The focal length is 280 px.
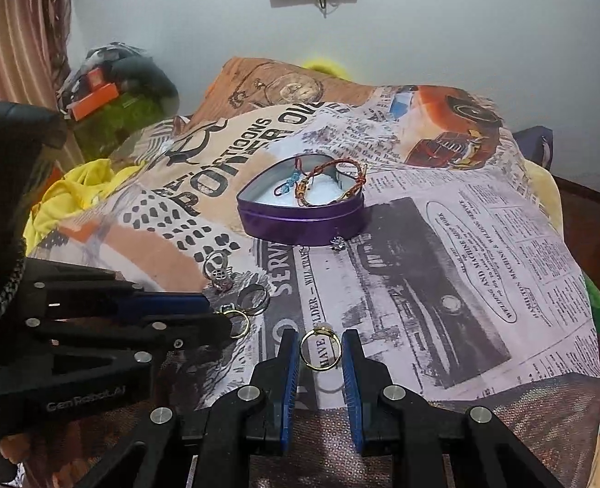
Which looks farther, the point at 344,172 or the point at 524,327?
the point at 344,172

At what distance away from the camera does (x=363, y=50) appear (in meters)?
1.110

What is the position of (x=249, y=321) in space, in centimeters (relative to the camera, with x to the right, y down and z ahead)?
(-3.1, 4.7, 16.8)

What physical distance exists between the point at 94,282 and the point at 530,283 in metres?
0.289

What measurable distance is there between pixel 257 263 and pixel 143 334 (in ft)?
0.373

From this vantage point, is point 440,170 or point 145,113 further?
point 145,113

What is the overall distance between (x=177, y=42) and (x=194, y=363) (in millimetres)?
1789

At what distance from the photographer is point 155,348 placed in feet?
0.334

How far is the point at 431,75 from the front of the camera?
1.090 meters

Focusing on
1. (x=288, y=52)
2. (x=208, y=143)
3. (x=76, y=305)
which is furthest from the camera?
(x=288, y=52)

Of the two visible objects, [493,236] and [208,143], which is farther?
[208,143]

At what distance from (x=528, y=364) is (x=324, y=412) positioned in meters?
0.120

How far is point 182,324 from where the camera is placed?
0.425 feet

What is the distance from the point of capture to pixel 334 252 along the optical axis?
20.7 cm

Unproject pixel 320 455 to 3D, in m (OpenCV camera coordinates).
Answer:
(0.008, 0.094, 0.101)

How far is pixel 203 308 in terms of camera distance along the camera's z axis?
16.6cm

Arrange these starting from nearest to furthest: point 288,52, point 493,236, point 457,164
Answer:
point 493,236, point 457,164, point 288,52

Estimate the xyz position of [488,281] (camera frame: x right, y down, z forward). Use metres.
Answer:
(0.132, 0.024, 0.167)

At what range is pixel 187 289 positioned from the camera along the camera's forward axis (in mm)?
185

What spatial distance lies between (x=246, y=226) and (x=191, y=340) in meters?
0.127

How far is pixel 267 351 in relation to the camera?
150 mm

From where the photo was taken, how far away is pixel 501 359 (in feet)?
0.386

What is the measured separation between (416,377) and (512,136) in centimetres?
57.4
